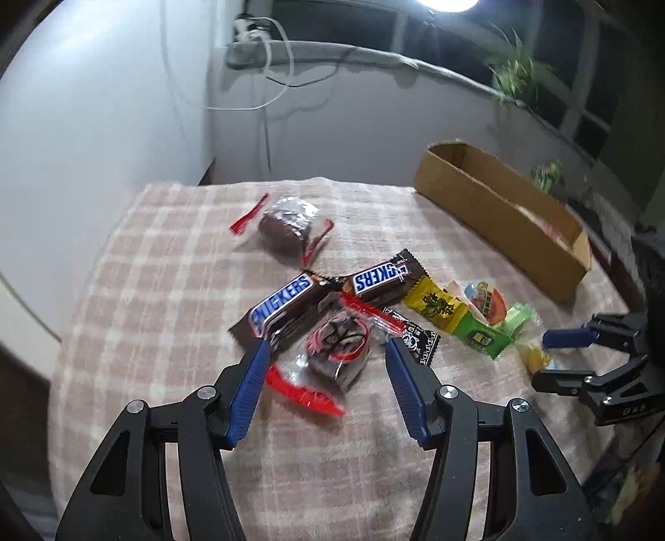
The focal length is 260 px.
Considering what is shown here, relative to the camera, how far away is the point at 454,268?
0.226 metres

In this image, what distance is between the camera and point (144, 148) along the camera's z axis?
26.0cm

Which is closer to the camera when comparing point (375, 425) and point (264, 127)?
point (375, 425)

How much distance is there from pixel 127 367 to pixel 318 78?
2.158 ft

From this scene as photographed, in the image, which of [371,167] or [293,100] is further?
[371,167]

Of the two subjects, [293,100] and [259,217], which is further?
[293,100]

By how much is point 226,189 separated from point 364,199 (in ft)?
0.522

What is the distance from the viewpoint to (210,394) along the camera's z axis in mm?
71

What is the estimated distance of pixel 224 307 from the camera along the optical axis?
171 mm

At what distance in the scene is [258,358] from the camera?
0.330 feet

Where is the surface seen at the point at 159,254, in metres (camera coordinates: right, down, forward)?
(-0.151, -0.019, 0.193)

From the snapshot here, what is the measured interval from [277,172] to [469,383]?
683 mm

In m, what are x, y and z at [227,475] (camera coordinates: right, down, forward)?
(-0.054, 0.107, 0.100)

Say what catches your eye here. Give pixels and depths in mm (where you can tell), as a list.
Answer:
- black patterned sachet [412,339]
- crinkly clear-wrapped brown cake [337,352]
- yellow foil packet [434,306]: 180 mm

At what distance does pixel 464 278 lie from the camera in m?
0.218

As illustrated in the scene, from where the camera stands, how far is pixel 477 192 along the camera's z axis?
0.789ft

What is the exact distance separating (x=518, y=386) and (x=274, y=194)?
0.975 ft

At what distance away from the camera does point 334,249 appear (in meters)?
0.221
